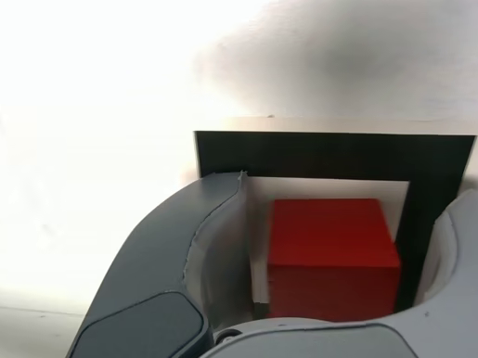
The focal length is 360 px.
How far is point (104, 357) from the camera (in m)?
0.065
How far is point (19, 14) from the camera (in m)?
0.119
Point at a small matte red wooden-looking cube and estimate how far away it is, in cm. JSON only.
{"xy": [332, 258], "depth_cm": 11.2}
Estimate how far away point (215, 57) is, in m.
0.118
